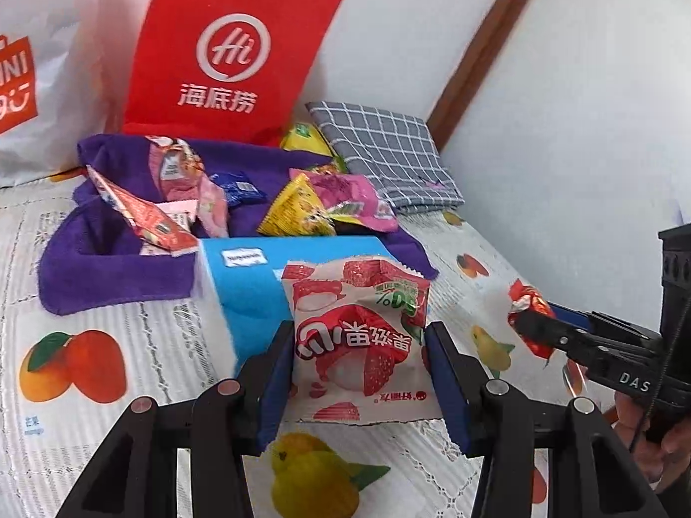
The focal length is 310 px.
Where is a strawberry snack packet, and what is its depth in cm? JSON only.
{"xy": [357, 310], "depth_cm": 10.2}
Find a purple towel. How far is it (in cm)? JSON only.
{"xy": [97, 238], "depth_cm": 16.3}
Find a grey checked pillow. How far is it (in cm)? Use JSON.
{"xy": [390, 148], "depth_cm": 56.9}
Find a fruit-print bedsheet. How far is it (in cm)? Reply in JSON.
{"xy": [404, 483], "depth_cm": 15.5}
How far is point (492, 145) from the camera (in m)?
0.674
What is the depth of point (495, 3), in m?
0.529
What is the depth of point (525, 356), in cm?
32.5
